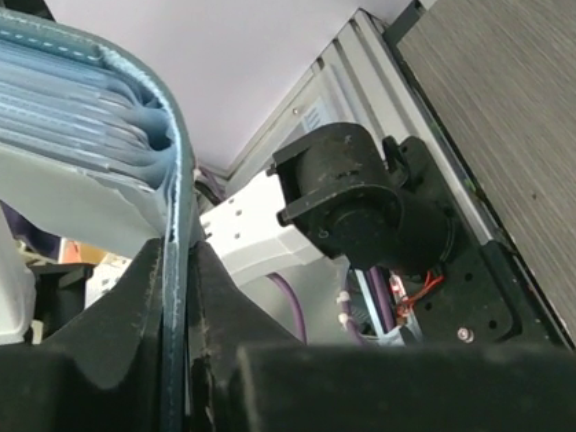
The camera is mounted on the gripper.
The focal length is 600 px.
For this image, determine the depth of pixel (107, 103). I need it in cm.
Estimated at 12.1 cm.

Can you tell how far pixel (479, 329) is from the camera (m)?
That's 0.438 m.

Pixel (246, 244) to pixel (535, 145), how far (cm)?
roughly 22.0 cm

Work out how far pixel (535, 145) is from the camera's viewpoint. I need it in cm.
Looks like 45.9 cm.

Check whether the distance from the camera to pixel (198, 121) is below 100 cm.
Yes

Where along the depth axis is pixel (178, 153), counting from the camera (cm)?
Its depth is about 12.5 cm.

